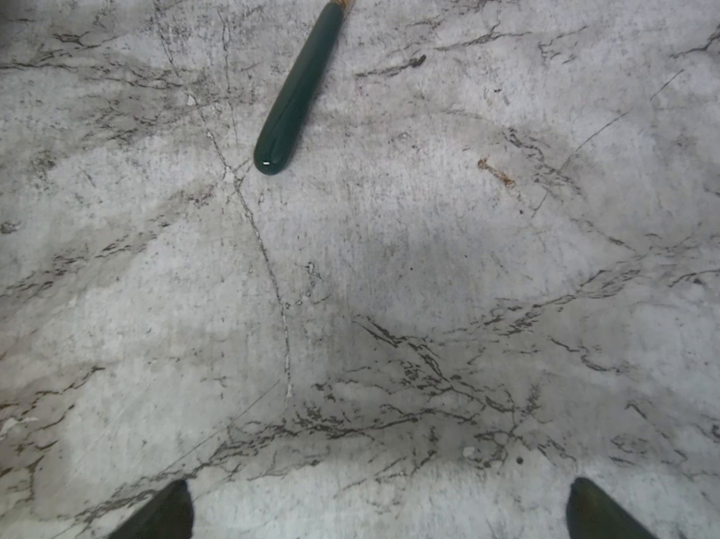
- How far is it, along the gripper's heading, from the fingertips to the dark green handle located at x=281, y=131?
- Estimated 11.7 centimeters.
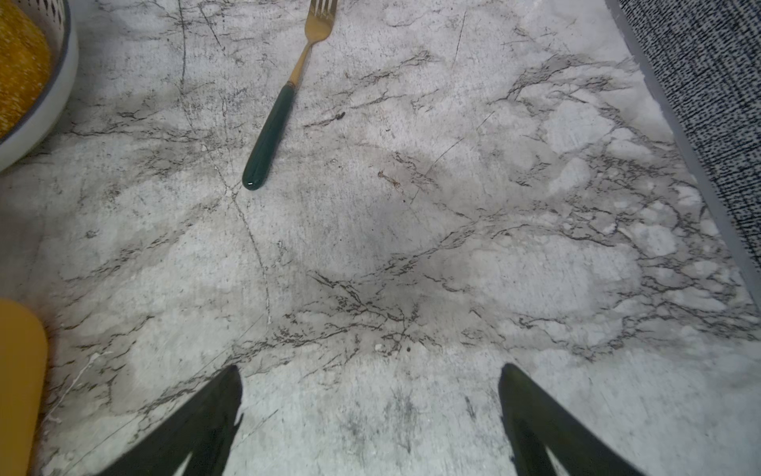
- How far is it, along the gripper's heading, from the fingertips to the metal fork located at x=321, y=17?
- Estimated 23.4 centimeters.
